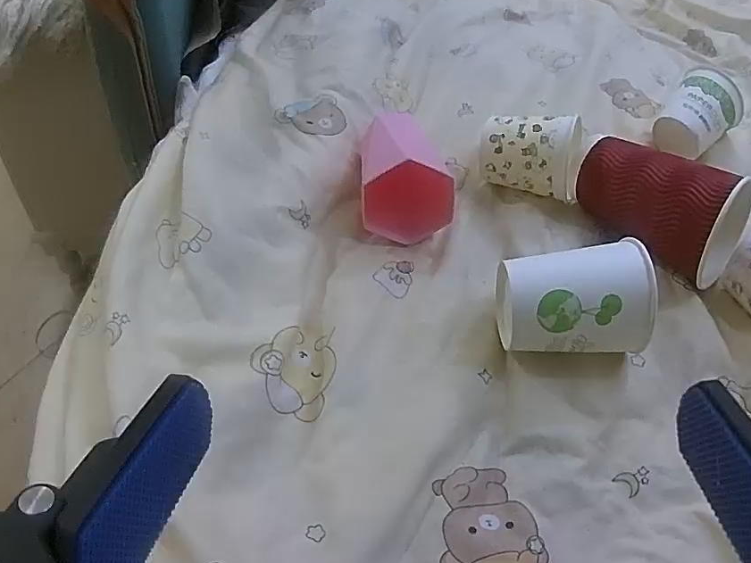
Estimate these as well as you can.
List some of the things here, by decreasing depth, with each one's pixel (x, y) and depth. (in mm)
1. white paper cup: [707, 103]; 451 mm
2. white paper cup: [538, 155]; 394 mm
3. white paper cup: [599, 298]; 285 mm

